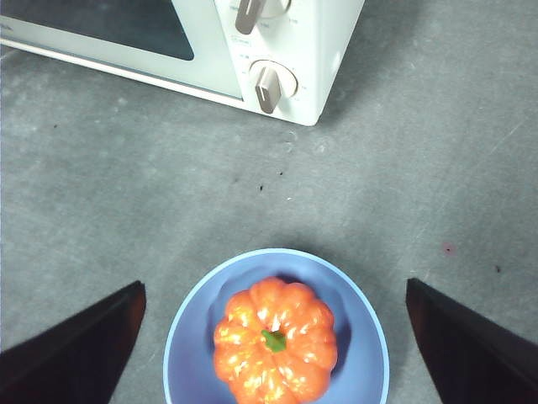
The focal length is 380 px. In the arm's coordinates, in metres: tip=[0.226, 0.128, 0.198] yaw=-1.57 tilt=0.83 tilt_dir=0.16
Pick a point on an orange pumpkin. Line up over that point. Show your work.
Orange pumpkin: pixel (275, 341)
Where the gripper would land: (306, 333)
Offset right in the image: about -0.018 m
Offset up in the image: about -0.005 m
Image right, in the arm's axes = (cos(yaw), sin(yaw)) = (cos(-1.57), sin(-1.57)) = (0.001, -1.000)
Image up, in the arm's axes = (-sin(yaw), cos(yaw)) = (1.000, 0.001)
Move = offset right * image right + offset up * image up = -0.018 * (0.001, -1.000) + (-0.005) * (1.000, 0.001) = (-0.005, 0.018) m
Goal = tip + move = (0.226, 0.128) + (-0.005, 0.018) = (0.221, 0.146) m
Distance to move = sqrt((-0.005)^2 + 0.018^2) = 0.019 m
Already lined up (within 0.02 m)? 0.019 < 0.02, so yes
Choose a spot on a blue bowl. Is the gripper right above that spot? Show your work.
Blue bowl: pixel (197, 312)
Where the gripper would land: (306, 333)
Offset right in the image: about -0.074 m
Offset up in the image: about 0.015 m
Image right, in the arm's axes = (cos(yaw), sin(yaw)) = (cos(-1.57), sin(-1.57)) = (0.001, -1.000)
Image up, in the arm's axes = (-sin(yaw), cos(yaw)) = (1.000, 0.001)
Move = offset right * image right + offset up * image up = -0.074 * (0.001, -1.000) + 0.015 * (1.000, 0.001) = (0.015, 0.074) m
Goal = tip + move = (0.226, 0.128) + (0.015, 0.074) = (0.241, 0.202) m
Distance to move = sqrt(0.015^2 + 0.074^2) = 0.076 m
Lined up (within 0.02 m)? 0.076 >= 0.02, so no
